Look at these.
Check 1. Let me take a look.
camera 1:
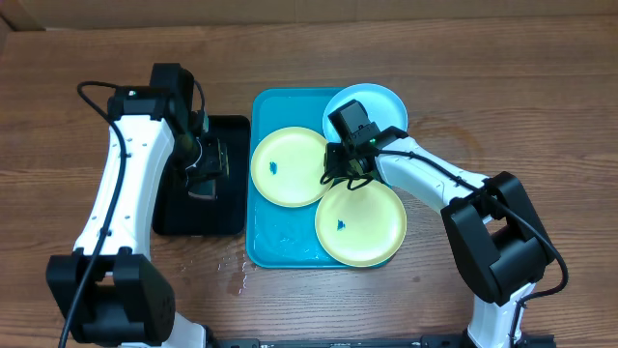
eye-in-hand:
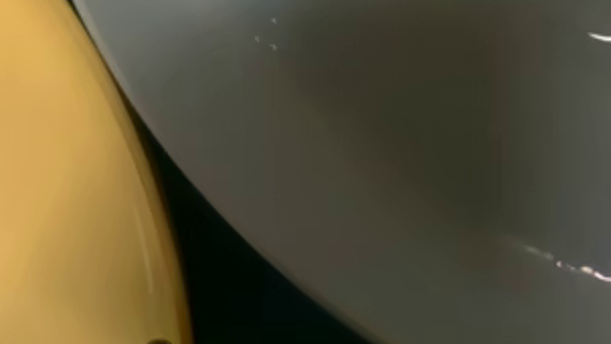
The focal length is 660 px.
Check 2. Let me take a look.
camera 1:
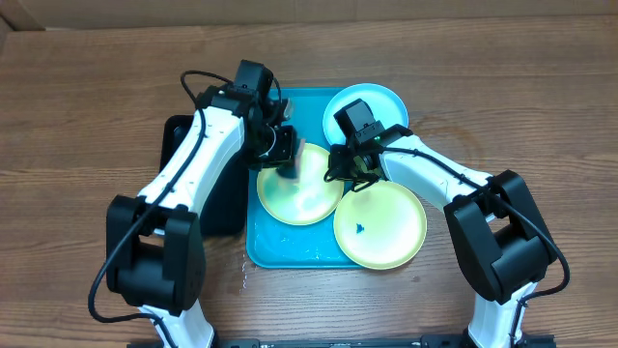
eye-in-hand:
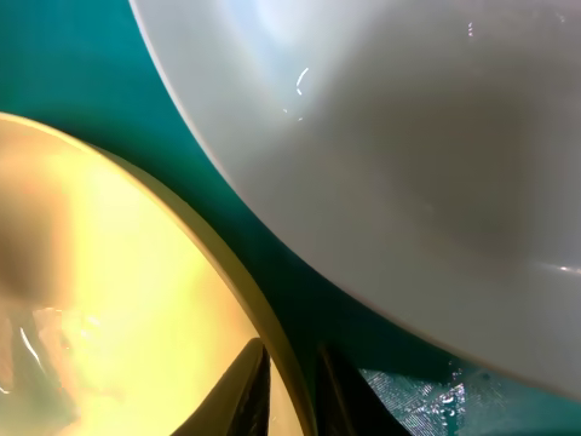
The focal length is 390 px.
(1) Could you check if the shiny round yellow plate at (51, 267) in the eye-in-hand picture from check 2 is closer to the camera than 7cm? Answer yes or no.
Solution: no
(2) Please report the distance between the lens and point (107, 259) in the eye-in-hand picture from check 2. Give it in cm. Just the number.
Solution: 11.4
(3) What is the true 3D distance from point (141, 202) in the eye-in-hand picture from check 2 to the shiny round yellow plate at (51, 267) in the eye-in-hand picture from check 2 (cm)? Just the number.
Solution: 4.4
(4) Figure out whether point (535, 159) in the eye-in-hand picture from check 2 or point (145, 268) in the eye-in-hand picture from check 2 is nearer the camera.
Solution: point (535, 159) in the eye-in-hand picture from check 2
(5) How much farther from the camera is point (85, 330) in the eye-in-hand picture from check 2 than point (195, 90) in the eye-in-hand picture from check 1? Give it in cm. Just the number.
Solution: 3.8
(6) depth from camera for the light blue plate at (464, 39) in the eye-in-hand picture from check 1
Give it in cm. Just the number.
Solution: 8.8
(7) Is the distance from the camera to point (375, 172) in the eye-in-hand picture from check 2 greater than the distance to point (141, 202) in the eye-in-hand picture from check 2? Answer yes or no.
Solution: no
